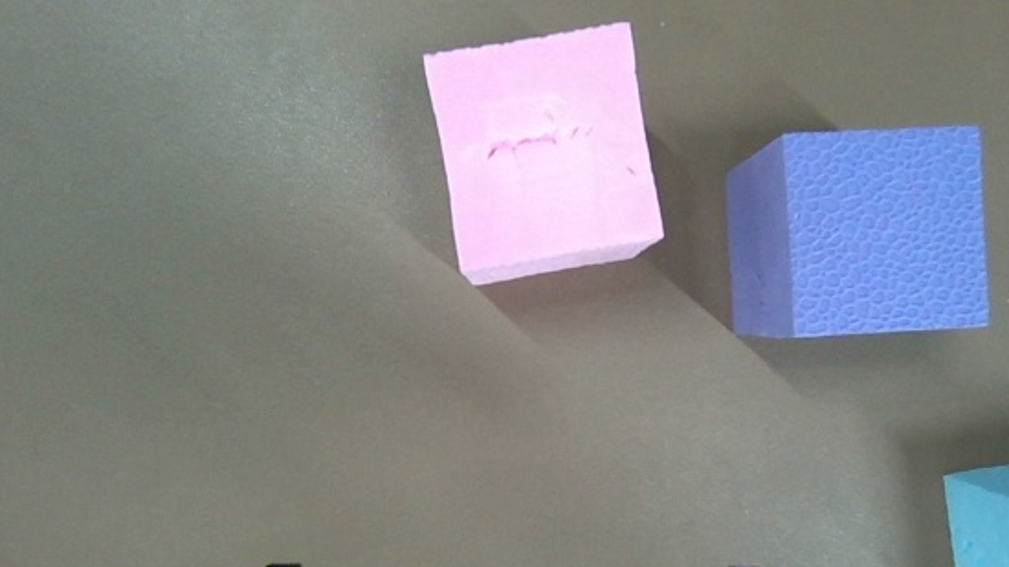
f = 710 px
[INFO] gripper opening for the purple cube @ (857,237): 7.9 centimeters
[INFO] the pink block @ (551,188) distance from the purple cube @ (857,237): 9.1 centimeters
